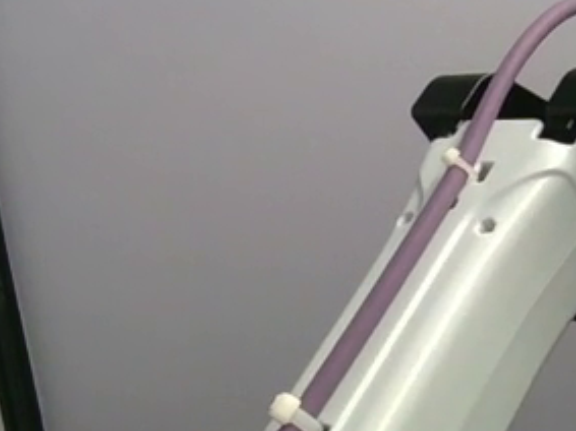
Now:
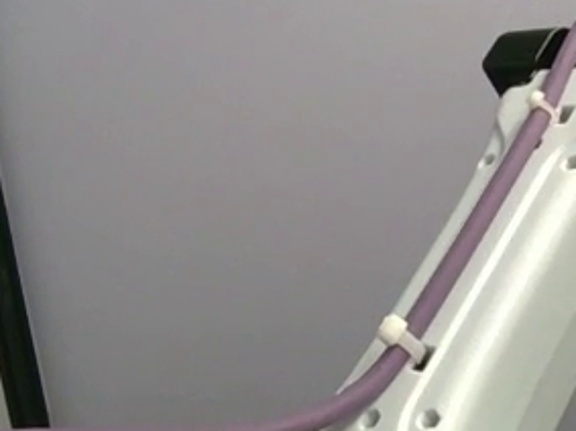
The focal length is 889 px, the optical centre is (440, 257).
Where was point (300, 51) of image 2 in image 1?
[293, 52]
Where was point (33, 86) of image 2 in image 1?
[26, 87]
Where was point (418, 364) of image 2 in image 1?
moved
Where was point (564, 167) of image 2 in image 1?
moved
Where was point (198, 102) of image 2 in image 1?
[191, 103]
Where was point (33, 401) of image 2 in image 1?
[26, 403]
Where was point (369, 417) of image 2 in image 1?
moved
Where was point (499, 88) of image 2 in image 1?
moved
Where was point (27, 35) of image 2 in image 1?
[20, 36]
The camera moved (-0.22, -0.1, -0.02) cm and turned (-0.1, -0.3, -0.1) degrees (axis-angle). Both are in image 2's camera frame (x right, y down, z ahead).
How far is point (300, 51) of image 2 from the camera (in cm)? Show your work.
Same point in image 1: (293, 52)
Lens distortion: small
Corrected for the turn = (293, 52) rotated by (0.1, 0.3, 0.1) degrees = (298, 50)
Shift in x = 298 - 300 = -2 px, too small to triangulate
Estimated depth ≈ 82.4 cm
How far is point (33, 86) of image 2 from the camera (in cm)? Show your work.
Same point in image 1: (26, 87)
Lens distortion: small
Corrected for the turn = (26, 87) rotated by (0.1, 0.3, 0.1) degrees = (32, 85)
Shift in x = 32 - 33 = -1 px, too small to triangulate
Estimated depth ≈ 89.6 cm
